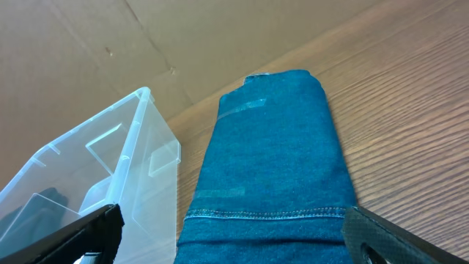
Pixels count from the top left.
Q: how far are the fingertips from the garment located at (274, 194)?
Answer:
Around 16.0 cm
